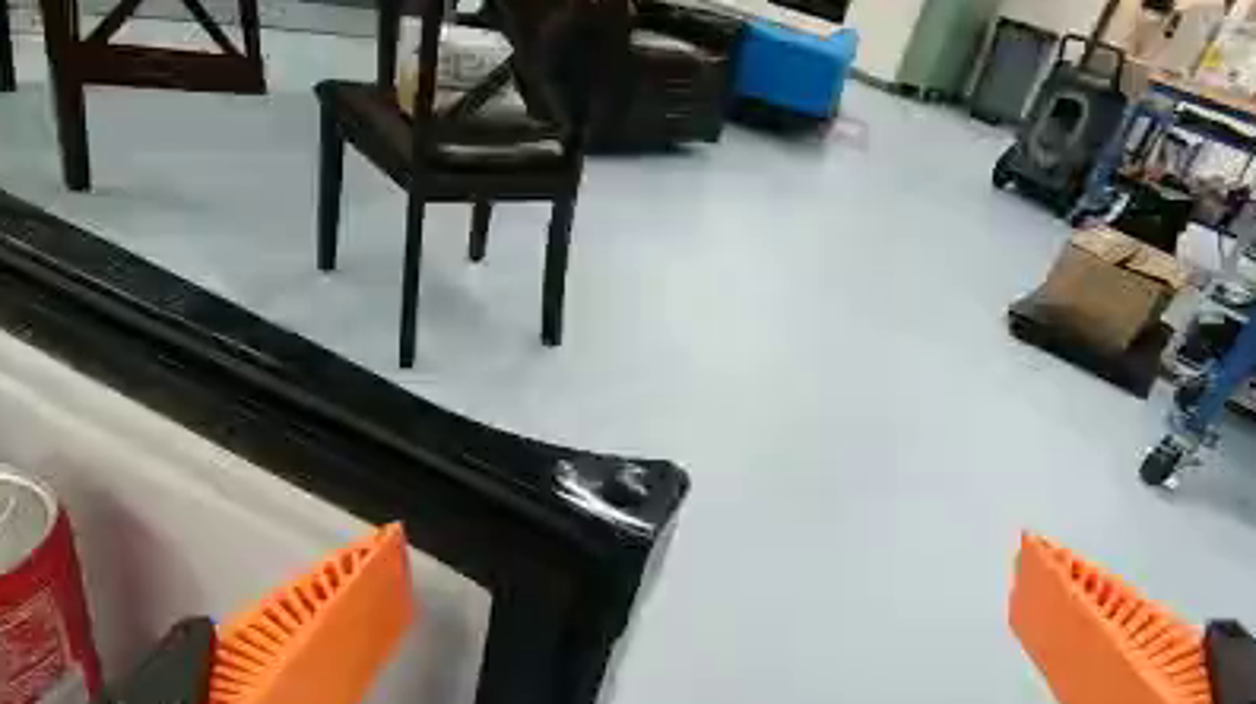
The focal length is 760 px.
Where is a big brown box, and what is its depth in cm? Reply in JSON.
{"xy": [1111, 283], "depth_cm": 261.9}
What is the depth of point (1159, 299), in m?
2.564
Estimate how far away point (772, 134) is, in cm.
416.0
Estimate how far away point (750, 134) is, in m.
4.015
